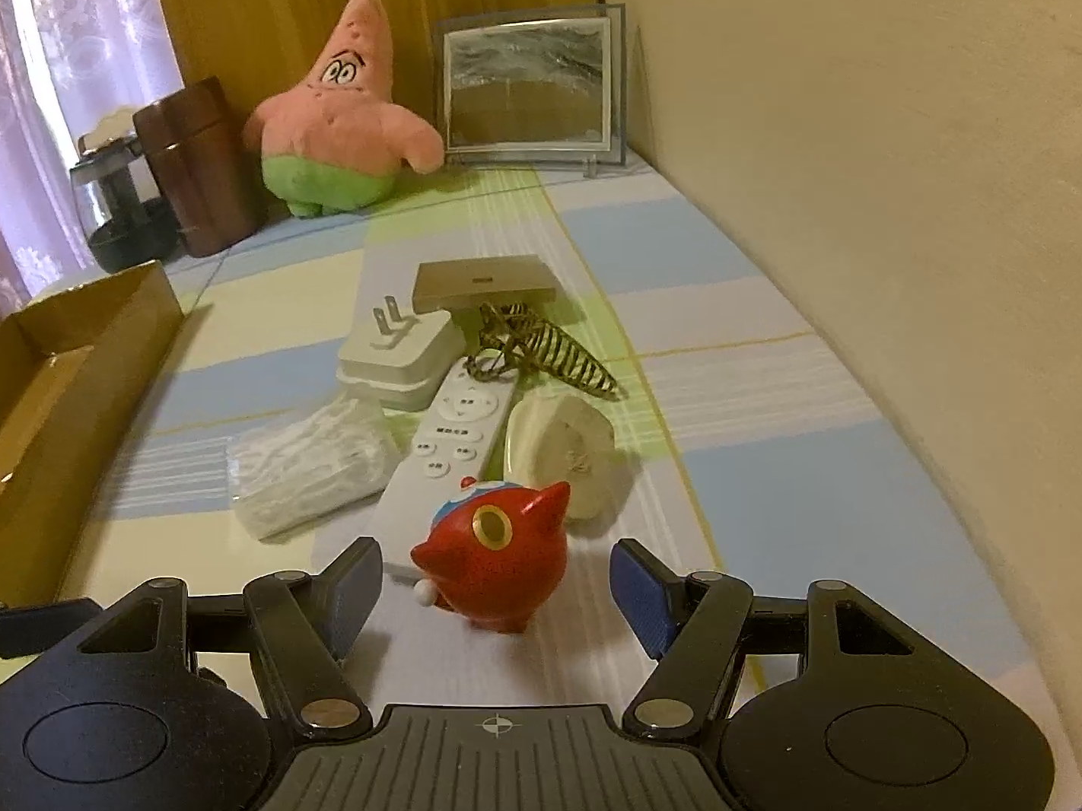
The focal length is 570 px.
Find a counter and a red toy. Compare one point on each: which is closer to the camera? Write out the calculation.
Counter: pixel (687, 374), depth ≈ 29.4 cm
Red toy: pixel (494, 557), depth ≈ 16.0 cm
Depths: 16.0 < 29.4
Closer to the camera: red toy
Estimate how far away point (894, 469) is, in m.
0.221
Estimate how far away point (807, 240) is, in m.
0.297
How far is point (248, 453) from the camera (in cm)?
26.4
